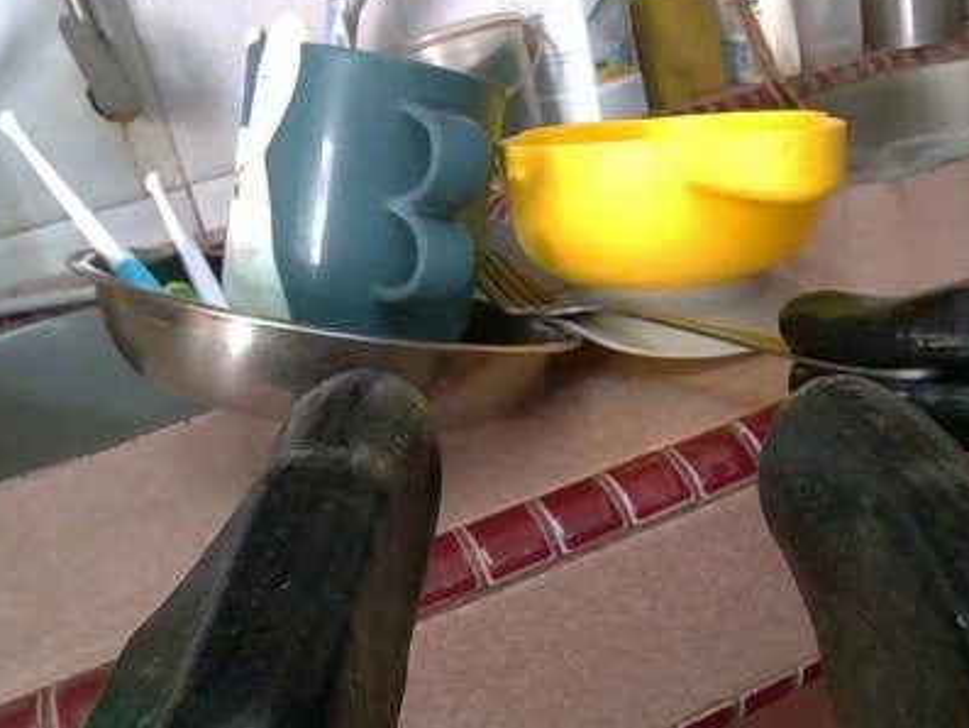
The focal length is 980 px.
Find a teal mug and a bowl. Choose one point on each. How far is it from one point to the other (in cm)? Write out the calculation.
Teal mug: at (381, 150), depth ≈ 26.7 cm
Bowl: at (711, 196), depth ≈ 28.2 cm
Gap across the image ≈ 9.3 cm
Depth gap = 28.2 - 26.7 = 1.5 cm
Distance = sqrt(gap across the image^2 + depth gap^2) = sqrt(9.3^2 + 1.5^2) = 9.4 cm
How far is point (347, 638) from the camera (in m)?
0.07
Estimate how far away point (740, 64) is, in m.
0.82
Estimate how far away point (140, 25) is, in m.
0.68
